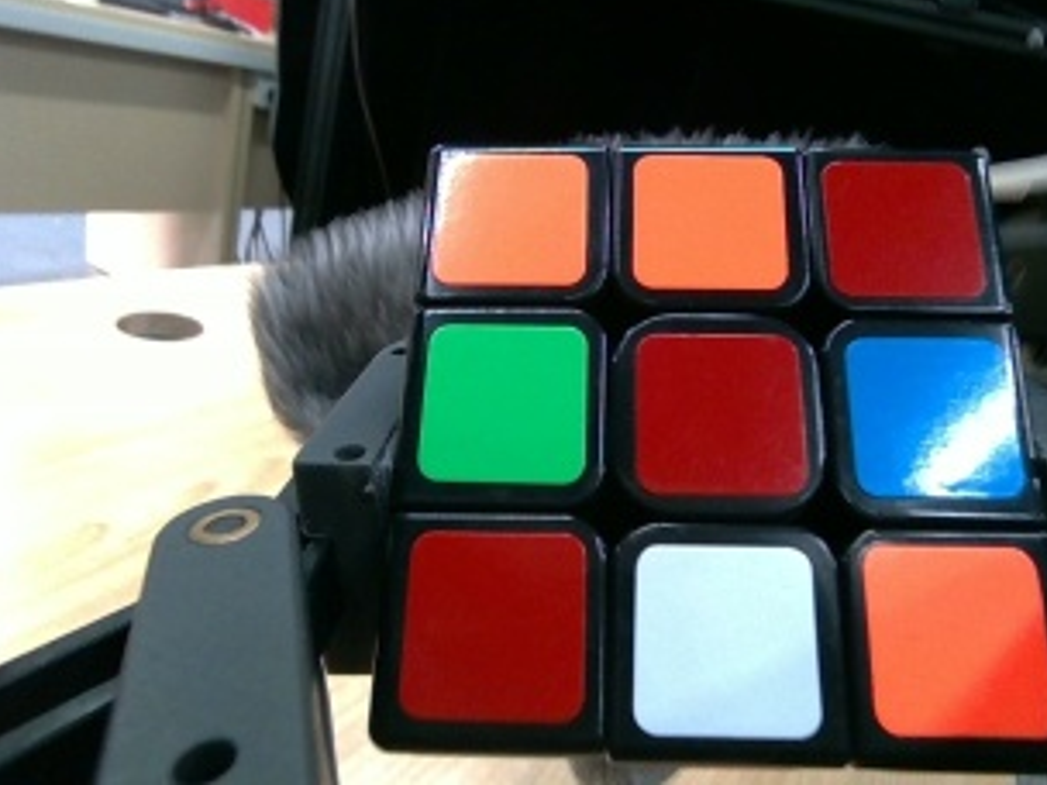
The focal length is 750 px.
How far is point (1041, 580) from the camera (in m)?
0.070
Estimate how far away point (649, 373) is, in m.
0.079
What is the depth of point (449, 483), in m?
0.077
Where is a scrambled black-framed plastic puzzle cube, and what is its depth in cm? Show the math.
Pixel: (721, 566)
Opposite edges: (400, 446), (1027, 462)
Size in pixels = √((1027 − 400)² + (462 − 446)²) = 627 px
Real size ≈ 6.4 cm
Distance from the camera = focal length × real size / size in pixels = 750 × 6.4 / 627 = 7.7 cm
